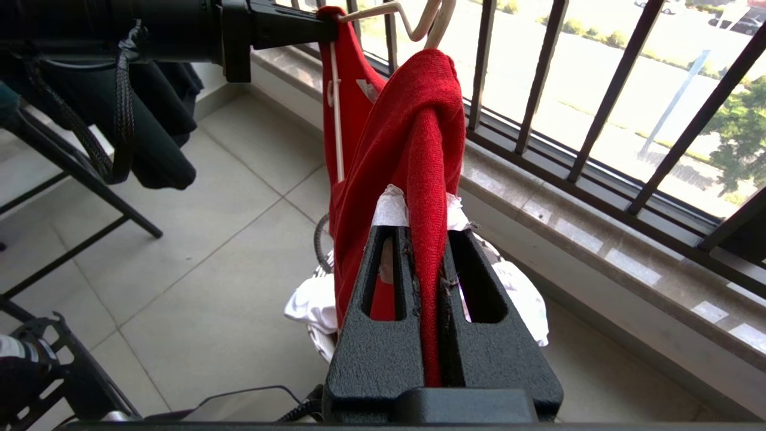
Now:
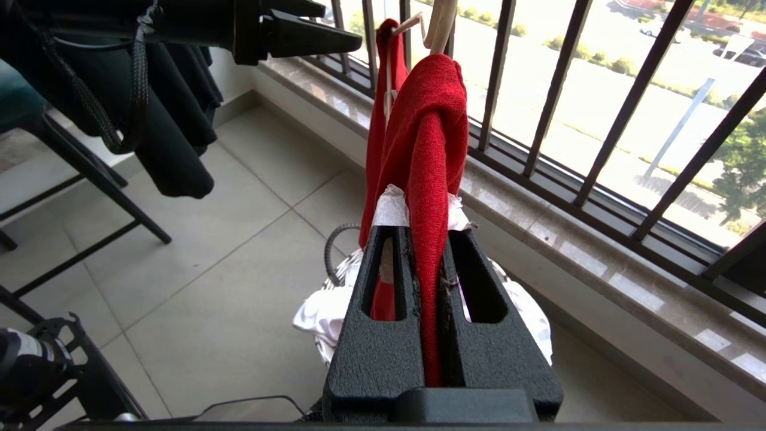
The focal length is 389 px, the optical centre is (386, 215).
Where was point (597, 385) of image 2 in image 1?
[595, 361]
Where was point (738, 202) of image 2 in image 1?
[735, 173]
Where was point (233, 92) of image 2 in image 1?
[217, 81]
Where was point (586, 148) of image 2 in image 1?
[579, 125]
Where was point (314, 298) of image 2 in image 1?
[305, 286]
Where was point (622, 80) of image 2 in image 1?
[613, 49]
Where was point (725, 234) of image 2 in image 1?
[720, 204]
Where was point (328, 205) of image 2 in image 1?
[319, 192]
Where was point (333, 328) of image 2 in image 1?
[326, 316]
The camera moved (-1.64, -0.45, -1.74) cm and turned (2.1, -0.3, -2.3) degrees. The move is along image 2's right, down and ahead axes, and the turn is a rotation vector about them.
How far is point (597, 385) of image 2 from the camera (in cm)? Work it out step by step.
Match in image 1: (595, 361)
Lens distortion: small
Corrected for the turn = (595, 361) rotated by (-2.1, 0.3, 2.3) degrees = (594, 386)
Disparity in x = 594 - 597 = -3 px, too small to triangulate
Estimated depth ≈ 91.7 cm
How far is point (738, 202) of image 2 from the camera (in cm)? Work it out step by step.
Match in image 1: (735, 173)
Lens distortion: small
Corrected for the turn = (735, 173) rotated by (-2.1, 0.3, 2.3) degrees = (739, 201)
Disparity in x = 739 - 738 = 1 px, too small to triangulate
Estimated depth ≈ 66.9 cm
